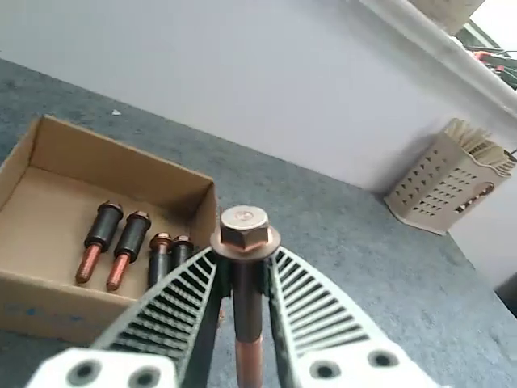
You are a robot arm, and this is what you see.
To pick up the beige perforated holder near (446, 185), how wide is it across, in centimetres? Looks like 15.3cm.
